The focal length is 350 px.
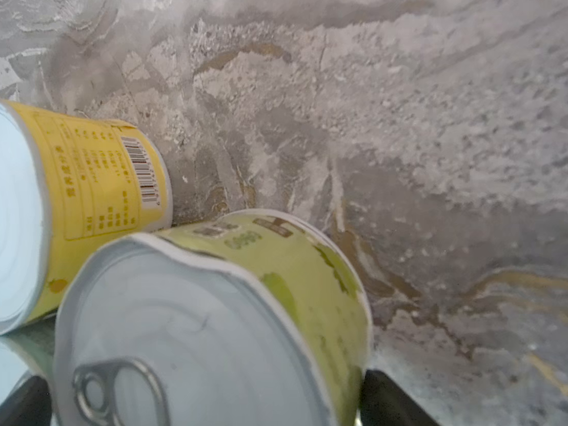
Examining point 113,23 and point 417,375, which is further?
point 113,23

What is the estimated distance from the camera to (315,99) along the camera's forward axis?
0.395ft

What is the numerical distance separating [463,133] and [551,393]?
0.219ft

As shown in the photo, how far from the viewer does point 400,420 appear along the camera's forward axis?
3.39 inches

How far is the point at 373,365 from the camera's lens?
0.123 meters

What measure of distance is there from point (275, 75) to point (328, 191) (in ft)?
0.140

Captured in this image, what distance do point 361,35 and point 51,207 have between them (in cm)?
10.7

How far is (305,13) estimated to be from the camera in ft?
0.390

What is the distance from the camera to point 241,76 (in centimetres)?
12.7

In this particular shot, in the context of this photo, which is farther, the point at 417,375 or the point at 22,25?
the point at 22,25

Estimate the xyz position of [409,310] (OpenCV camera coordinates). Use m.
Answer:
(0.036, 0.027, 0.118)

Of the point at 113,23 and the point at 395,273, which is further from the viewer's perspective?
the point at 113,23

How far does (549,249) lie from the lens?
0.352 feet

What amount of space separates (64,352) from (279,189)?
0.272ft

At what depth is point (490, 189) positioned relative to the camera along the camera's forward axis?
10.9 centimetres

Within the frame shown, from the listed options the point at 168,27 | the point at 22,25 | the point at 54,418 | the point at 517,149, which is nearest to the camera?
the point at 54,418

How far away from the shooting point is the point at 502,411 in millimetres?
114

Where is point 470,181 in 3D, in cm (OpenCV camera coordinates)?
(4.9, -0.9, 11.1)

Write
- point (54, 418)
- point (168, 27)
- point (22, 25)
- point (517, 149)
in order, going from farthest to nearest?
point (22, 25) > point (168, 27) > point (517, 149) > point (54, 418)

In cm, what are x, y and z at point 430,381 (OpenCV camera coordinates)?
(4.1, 4.7, 11.8)

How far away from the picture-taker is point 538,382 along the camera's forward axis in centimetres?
11.1

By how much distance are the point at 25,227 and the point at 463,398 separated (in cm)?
13.7

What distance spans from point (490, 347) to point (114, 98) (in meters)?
0.162
